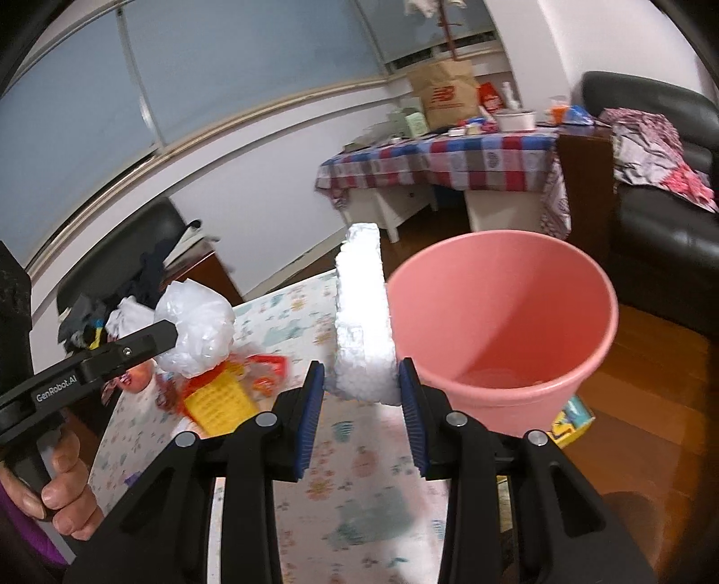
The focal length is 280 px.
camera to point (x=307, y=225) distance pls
1.611 m
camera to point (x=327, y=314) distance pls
0.348 m
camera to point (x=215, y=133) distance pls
1.047 m
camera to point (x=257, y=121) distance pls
1.176 m
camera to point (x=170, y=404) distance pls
0.278 m
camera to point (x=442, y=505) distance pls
0.135 m
